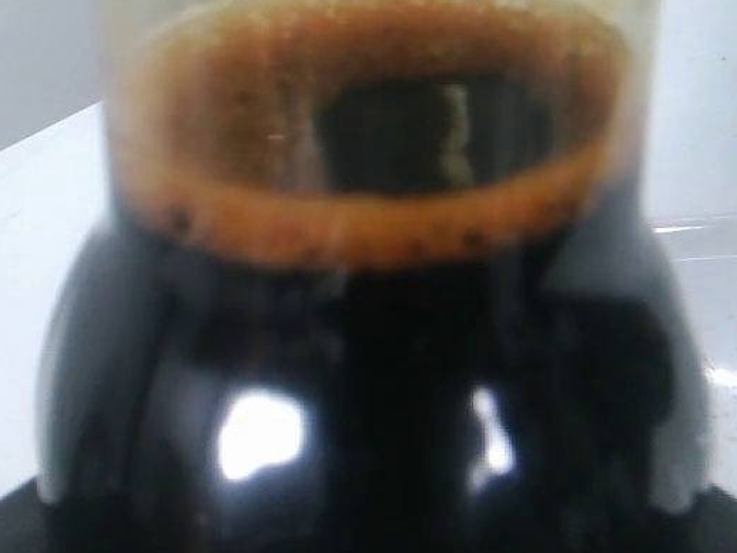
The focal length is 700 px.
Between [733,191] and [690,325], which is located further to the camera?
[733,191]

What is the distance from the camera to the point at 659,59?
472 millimetres

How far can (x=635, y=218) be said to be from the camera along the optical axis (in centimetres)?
35.2

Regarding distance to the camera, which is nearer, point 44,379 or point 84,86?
point 44,379

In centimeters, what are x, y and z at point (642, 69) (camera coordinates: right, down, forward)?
(17.9, -13.6, 45.8)

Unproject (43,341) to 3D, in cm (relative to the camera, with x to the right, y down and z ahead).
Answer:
(-14.3, 2.8, 31.2)

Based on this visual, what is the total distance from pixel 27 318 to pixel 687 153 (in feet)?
1.142

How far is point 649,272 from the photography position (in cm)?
32.2

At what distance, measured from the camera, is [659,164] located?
0.382 m

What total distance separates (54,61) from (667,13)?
1.441 feet

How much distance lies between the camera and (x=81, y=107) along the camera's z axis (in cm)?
46.5

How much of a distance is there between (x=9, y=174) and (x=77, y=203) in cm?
6.1

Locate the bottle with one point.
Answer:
[377,280]

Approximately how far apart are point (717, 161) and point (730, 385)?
161 millimetres

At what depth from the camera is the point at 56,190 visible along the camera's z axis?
1.310 feet

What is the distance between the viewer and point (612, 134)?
404mm

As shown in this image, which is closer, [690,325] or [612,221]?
[690,325]

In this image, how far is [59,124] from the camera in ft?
1.496
